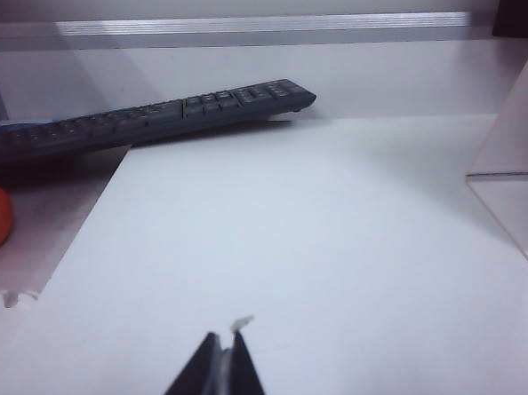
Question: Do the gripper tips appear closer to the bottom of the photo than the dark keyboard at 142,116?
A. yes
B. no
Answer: A. yes

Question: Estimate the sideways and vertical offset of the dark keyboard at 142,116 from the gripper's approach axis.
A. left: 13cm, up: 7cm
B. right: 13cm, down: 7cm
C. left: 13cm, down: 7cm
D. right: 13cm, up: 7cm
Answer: C. left: 13cm, down: 7cm

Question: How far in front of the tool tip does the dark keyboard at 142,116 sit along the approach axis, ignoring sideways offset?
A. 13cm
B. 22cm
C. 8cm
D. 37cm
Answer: D. 37cm

